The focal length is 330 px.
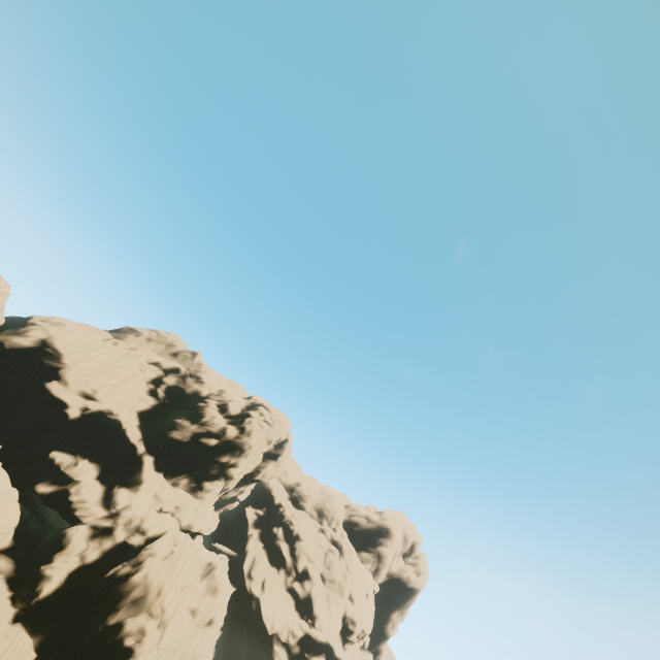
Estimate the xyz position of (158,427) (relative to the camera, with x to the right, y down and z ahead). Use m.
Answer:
(-22.31, 12.66, 42.88)

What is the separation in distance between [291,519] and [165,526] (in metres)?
30.2

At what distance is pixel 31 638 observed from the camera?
2712 cm

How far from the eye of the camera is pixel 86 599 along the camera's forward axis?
97.7 ft

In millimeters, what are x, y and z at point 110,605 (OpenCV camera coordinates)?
(-20150, 25365, 30344)

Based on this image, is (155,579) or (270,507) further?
(270,507)

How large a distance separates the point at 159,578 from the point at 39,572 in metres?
9.75

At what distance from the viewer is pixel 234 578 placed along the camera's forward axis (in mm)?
48219

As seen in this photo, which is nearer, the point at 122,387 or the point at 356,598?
the point at 122,387

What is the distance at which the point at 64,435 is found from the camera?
125 feet

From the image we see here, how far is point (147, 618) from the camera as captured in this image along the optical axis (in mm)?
31688

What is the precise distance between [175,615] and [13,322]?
4118cm

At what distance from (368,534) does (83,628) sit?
5994 cm

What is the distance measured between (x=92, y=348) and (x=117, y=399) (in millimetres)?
8179

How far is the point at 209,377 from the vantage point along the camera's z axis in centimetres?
5534

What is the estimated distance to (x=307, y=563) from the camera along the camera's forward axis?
53594mm

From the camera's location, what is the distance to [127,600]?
30.8 m

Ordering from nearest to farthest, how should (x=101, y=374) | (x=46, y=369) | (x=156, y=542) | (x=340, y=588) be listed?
(x=156, y=542) → (x=46, y=369) → (x=101, y=374) → (x=340, y=588)

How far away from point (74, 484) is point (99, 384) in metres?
12.7

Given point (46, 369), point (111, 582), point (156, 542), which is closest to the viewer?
point (111, 582)

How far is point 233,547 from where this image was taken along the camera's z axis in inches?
2221

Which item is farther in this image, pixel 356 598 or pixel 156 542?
pixel 356 598

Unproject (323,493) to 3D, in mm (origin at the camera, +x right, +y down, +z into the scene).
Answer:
(-1497, 36498, 73688)
